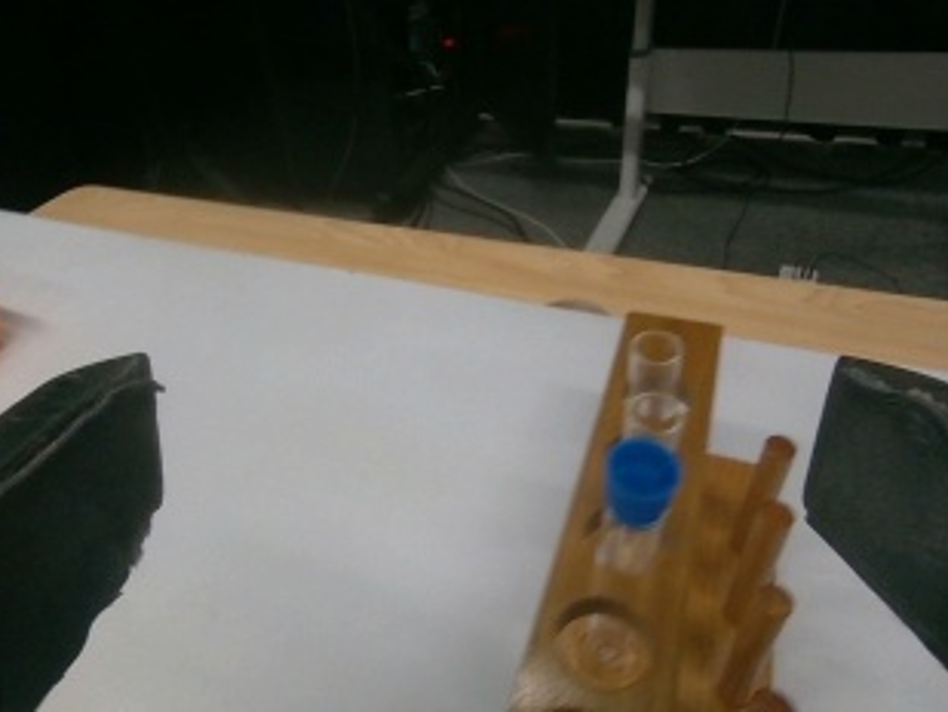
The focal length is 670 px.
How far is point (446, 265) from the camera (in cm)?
49.5
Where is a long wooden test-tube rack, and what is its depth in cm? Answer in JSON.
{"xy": [704, 609], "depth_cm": 23.6}
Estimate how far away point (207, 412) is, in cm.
37.0
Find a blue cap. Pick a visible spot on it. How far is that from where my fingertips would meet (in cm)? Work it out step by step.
Where the fingertips would meet: at (465, 394), depth ≈ 11.2 cm
Blue cap: at (642, 474), depth ≈ 15.0 cm
Forward = object depth − fingertip depth = 15.0 − 11.2 = 3.8 cm
Right of the fingertips ≈ 4.3 cm
Down from the fingertips ≈ 2.1 cm
Total distance = √(forward² + right² + down²) = √(3.8² + 4.3² + 2.1²) = 6.1 cm
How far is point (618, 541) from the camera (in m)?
0.165
